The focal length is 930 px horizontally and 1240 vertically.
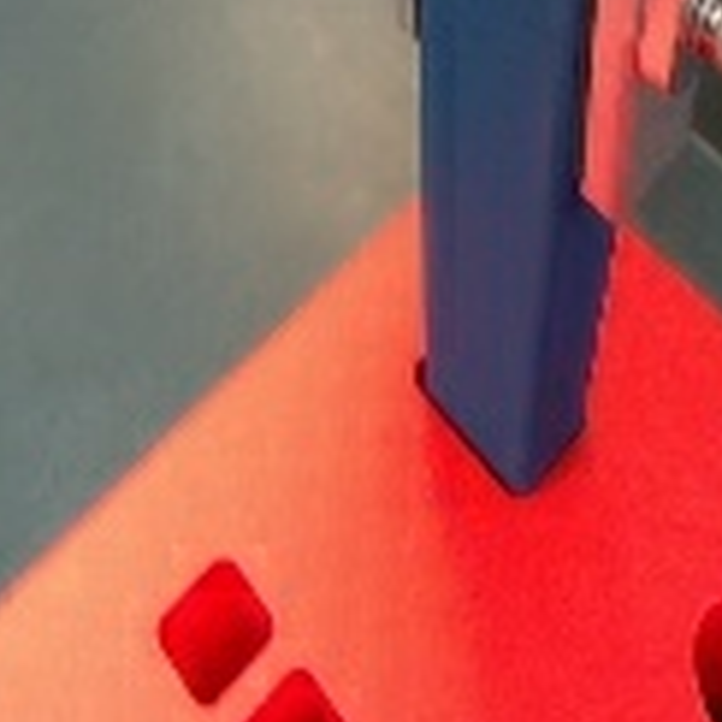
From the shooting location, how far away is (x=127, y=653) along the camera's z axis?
0.624 ft

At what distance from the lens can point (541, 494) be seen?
7.60 inches

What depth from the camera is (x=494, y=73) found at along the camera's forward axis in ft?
0.448

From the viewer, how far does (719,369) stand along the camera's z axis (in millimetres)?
200

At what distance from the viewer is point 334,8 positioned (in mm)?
336

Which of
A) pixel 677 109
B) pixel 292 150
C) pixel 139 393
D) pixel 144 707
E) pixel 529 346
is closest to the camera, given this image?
pixel 677 109

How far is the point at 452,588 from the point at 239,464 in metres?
0.051

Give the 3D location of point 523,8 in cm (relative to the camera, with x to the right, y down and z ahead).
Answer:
(2.3, -3.7, 12.5)

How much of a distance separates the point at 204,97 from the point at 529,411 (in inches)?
7.31

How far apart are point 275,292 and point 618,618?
0.140 m

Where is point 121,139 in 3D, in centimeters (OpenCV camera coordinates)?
(-7.9, -5.6, 31.8)

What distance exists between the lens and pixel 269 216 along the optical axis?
297 mm

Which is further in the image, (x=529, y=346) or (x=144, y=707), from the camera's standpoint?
(x=144, y=707)

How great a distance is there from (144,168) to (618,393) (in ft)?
0.579

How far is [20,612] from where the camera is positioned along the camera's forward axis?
0.646 ft

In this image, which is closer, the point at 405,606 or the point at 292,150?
the point at 405,606

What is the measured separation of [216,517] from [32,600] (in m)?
0.037

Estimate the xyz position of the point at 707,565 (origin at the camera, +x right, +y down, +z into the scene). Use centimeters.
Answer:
(7.0, 3.1, 18.2)

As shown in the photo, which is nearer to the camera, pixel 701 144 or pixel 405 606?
pixel 405 606

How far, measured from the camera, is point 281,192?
301mm

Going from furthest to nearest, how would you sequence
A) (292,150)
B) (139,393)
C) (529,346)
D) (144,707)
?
1. (292,150)
2. (139,393)
3. (144,707)
4. (529,346)

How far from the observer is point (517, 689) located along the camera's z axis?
177 mm

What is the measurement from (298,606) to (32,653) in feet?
0.169
